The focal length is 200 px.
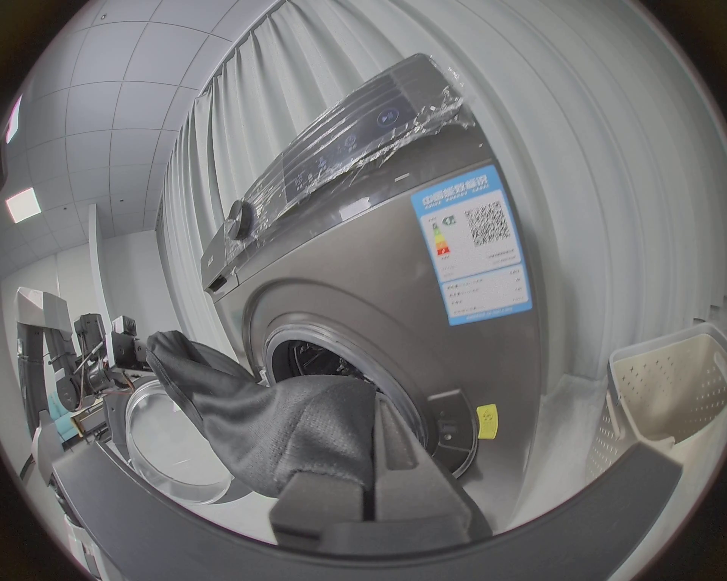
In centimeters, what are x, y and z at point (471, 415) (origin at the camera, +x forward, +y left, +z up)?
(17.0, -11.3, -13.2)

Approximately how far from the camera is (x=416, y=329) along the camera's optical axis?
0.578 ft

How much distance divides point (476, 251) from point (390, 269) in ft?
0.24

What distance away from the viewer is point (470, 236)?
131mm

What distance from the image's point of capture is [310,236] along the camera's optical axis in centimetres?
20.1

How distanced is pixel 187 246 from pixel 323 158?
1.77 m

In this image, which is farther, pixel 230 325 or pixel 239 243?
pixel 230 325

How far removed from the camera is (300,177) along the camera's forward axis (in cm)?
18.1

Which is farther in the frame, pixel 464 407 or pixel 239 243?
pixel 239 243

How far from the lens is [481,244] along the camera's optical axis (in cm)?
12.9

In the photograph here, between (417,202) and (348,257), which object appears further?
(348,257)

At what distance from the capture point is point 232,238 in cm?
24.8

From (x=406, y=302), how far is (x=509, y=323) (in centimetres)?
8.8

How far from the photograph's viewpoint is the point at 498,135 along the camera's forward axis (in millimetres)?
102

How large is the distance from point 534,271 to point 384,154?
5.72 inches

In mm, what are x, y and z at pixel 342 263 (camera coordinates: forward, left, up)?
(193, 21, 26)

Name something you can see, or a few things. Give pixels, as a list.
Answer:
- laundry basket [667, 393]

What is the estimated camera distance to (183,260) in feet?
4.41
